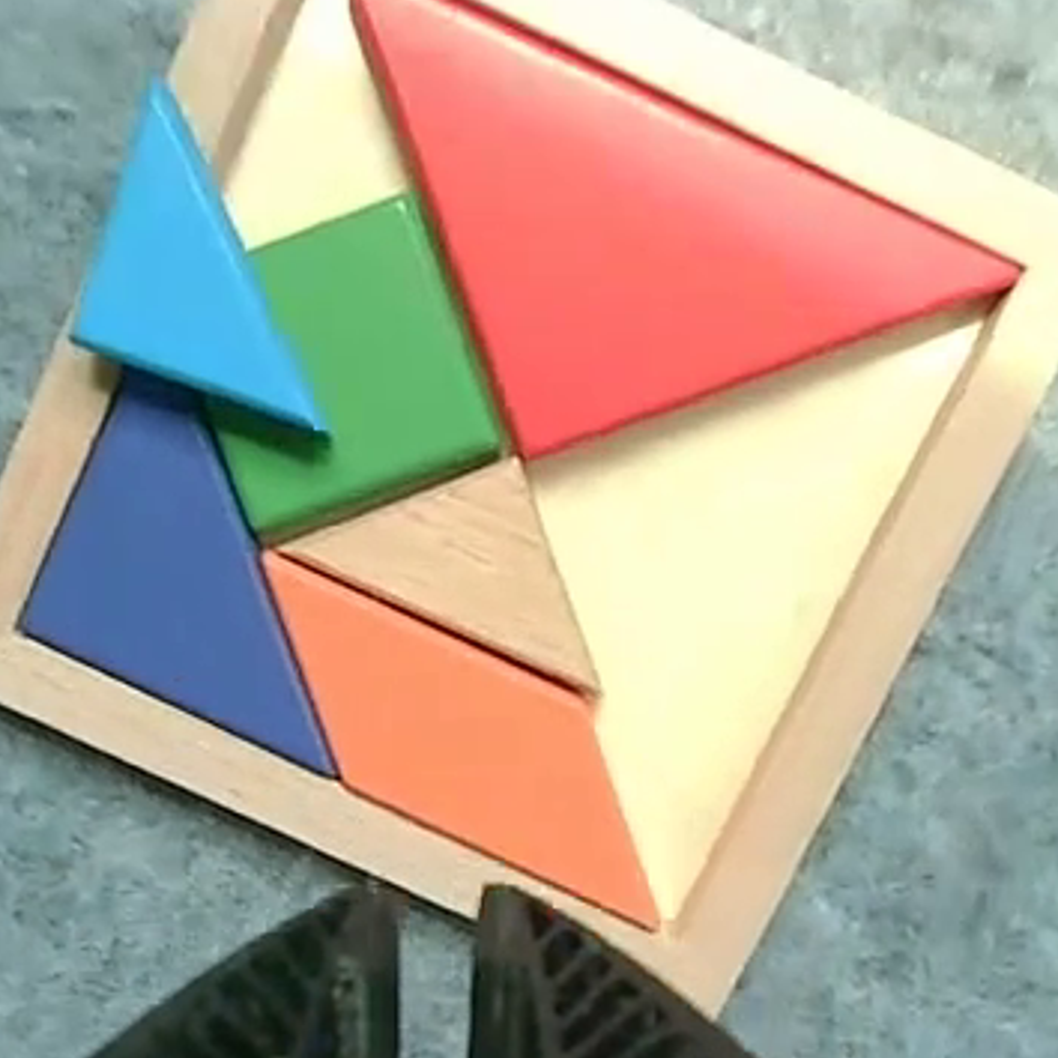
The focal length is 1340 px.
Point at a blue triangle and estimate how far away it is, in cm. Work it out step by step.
Pixel: (180, 279)
Edge pixels: (73, 332), (243, 252)
Span in the image = sqrt((243 - 73)^2 + (332 - 252)^2) = 188 px
Real span: about 2.3 cm
Depth = focal length * real span / span in the image = 1340 * 2.3 / 188 = 16.4 cm
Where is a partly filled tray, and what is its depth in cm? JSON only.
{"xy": [757, 596], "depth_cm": 18.7}
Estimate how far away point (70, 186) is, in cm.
18.6
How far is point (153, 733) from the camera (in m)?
0.186
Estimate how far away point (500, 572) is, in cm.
18.1
